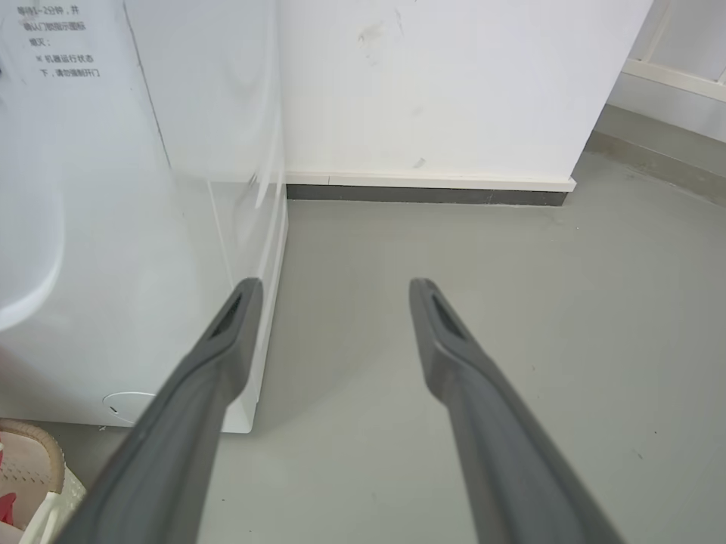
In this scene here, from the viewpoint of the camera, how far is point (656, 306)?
2.468ft

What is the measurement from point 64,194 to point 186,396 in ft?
0.732

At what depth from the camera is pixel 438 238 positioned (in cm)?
85.7

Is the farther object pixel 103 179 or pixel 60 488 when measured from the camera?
pixel 60 488

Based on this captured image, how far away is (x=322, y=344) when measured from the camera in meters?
0.631

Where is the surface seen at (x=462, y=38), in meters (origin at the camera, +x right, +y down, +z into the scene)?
(0.184, -0.434, 0.702)

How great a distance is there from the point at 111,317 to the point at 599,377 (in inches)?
27.19

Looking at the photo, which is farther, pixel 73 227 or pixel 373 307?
pixel 373 307

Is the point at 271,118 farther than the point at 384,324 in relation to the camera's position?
No

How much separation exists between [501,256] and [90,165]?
77.3 centimetres

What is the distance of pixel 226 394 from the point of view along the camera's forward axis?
0.266 feet

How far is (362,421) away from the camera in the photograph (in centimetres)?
54.4

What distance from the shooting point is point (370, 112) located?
2.588 feet

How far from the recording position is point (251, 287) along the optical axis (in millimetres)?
104

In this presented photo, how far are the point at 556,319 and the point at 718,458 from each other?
28.5cm

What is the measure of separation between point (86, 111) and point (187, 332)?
7.76 inches

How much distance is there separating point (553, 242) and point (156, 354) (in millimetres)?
828

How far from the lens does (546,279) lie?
785 mm

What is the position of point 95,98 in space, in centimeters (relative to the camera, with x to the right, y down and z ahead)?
(-13.8, -9.0, 17.8)

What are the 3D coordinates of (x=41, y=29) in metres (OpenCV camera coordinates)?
(-0.149, -0.113, 0.154)

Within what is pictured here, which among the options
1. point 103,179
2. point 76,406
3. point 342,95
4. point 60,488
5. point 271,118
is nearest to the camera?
point 103,179

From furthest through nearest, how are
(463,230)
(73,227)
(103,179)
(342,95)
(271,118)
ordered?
(463,230) → (342,95) → (271,118) → (73,227) → (103,179)

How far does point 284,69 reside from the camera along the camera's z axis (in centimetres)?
72.1
